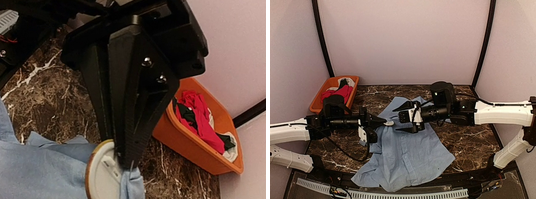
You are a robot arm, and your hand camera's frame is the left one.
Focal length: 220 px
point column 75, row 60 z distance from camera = 14.2 cm
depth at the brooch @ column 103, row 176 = 10.6 cm
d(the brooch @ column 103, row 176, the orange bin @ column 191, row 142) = 44.7 cm
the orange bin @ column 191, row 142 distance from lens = 51.7 cm
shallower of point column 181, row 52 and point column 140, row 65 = point column 140, row 65
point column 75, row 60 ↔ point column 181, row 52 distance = 7.3 cm
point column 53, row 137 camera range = 36.6 cm
